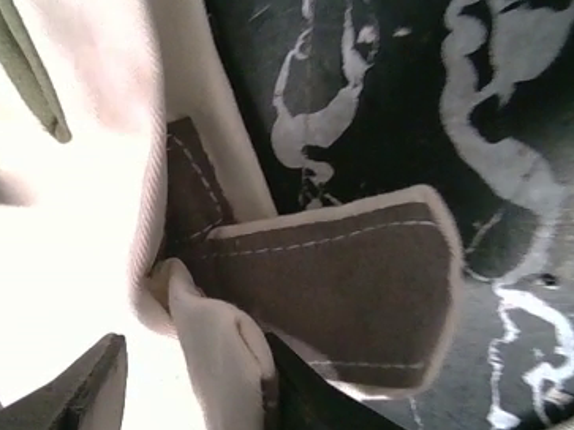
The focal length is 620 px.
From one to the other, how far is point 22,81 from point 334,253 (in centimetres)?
8.4

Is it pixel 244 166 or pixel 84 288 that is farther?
pixel 84 288

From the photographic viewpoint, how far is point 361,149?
0.149 meters

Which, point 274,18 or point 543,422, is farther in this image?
point 543,422

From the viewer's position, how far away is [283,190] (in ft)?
0.529

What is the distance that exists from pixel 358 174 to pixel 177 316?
0.055 meters

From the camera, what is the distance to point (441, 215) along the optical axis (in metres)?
0.126

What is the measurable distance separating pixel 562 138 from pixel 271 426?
8.2 cm

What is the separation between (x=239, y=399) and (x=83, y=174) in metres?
0.076

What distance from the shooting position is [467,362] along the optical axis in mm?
166

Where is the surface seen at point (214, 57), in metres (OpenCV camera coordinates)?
(-0.017, -0.036, 0.146)

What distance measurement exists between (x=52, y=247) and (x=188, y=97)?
0.223 ft

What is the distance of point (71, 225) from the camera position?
17.3 cm

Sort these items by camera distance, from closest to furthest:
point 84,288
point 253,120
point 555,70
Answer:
point 555,70 < point 253,120 < point 84,288

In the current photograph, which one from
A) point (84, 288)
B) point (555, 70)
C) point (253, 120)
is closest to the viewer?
point (555, 70)

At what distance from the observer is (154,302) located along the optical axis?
150 mm

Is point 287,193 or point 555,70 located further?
point 287,193

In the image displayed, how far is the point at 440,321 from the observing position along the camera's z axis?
130mm

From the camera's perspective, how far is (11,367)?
21.6 centimetres

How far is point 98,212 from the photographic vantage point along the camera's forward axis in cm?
16.5

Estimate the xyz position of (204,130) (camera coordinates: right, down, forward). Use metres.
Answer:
(-0.020, -0.021, 0.154)

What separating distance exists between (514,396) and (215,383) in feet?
0.287

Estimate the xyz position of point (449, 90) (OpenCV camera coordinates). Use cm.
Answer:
(3.3, -2.6, 13.7)
